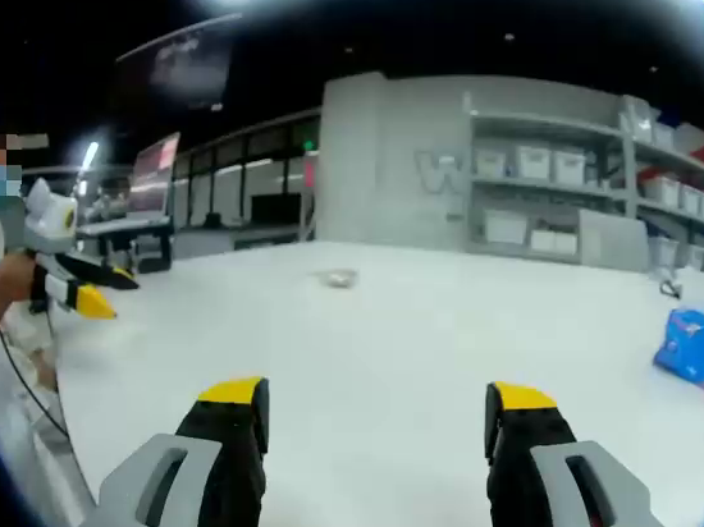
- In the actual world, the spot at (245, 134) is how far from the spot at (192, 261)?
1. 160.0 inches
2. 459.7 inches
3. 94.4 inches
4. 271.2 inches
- 1.
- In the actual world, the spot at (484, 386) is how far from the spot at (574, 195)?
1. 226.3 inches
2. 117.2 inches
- 2.
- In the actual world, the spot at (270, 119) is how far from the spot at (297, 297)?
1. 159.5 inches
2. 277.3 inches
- 1.
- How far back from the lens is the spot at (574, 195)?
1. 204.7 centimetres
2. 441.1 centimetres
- 1.
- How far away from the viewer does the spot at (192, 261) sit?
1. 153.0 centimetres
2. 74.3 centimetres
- 2.
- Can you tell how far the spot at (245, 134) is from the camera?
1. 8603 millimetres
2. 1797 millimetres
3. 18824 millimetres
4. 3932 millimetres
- 4.
